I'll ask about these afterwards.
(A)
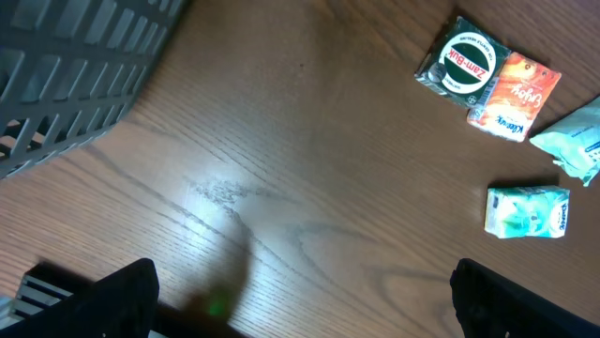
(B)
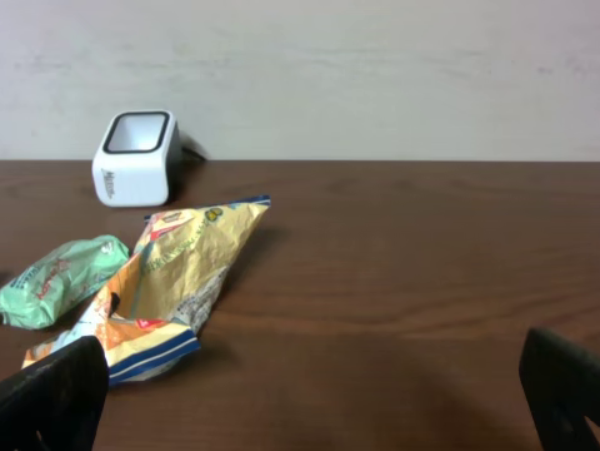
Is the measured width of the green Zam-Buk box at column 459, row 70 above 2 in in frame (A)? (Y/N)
Y

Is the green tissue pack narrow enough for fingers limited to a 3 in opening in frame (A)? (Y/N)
Y

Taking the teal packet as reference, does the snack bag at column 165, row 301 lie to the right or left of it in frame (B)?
right

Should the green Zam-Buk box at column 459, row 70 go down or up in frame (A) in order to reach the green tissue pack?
down

